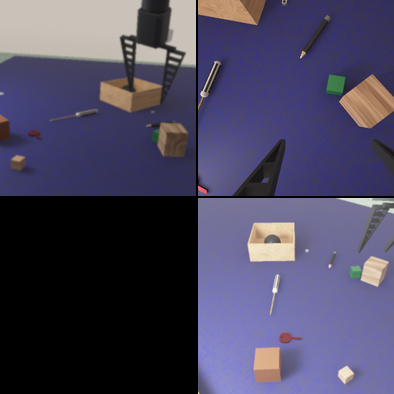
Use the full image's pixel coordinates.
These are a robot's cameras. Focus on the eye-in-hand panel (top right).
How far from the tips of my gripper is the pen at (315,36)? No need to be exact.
20 cm
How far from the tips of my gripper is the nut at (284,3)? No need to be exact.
28 cm
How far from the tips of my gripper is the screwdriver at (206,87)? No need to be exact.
26 cm
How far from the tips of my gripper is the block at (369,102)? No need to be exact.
9 cm
